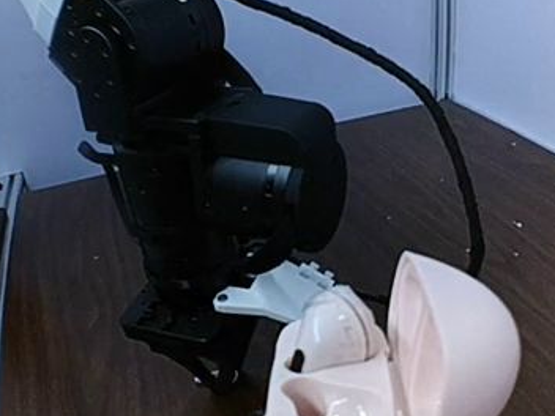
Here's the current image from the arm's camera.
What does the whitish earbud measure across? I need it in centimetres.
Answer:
1.3
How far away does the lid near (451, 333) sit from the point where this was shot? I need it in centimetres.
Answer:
7.0
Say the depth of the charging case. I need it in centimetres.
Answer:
6.6
